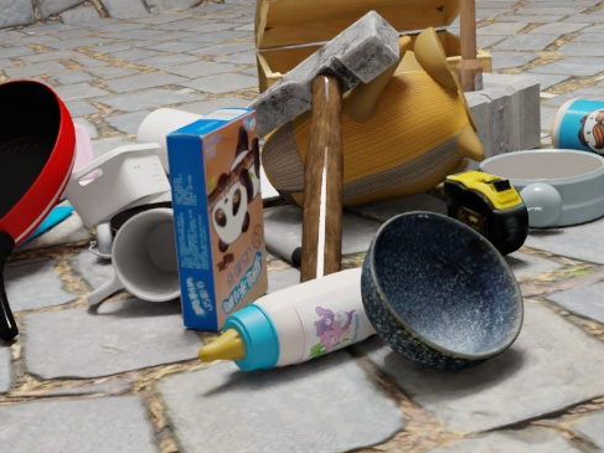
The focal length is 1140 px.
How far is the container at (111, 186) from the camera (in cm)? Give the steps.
Edge pixels: (65, 197), (163, 158)
Real size ≈ 10.2 cm
Size in the image = √((163 - 65)² + (197 - 158)²) = 105 px
Depth = focal length × real size / size in the image = 1140 × 10.2 / 105 = 110.7 cm
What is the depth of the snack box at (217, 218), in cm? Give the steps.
Edge pixels: (205, 116), (221, 329)
Real size ≈ 16.2 cm
Size in the image = √((221 - 205)² + (329 - 116)²) = 214 px
Depth = focal length × real size / size in the image = 1140 × 16.2 / 214 = 86.3 cm
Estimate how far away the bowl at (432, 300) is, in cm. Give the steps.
Edge pixels: (360, 292), (521, 292)
Real size ≈ 10.7 cm
Size in the image = 521 - 360 = 161 px
Depth = focal length × real size / size in the image = 1140 × 10.7 / 161 = 75.8 cm
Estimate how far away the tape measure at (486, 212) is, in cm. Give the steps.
Edge pixels: (444, 179), (525, 238)
Real size ≈ 8.3 cm
Size in the image = √((525 - 444)² + (238 - 179)²) = 100 px
Depth = focal length × real size / size in the image = 1140 × 8.3 / 100 = 94.6 cm
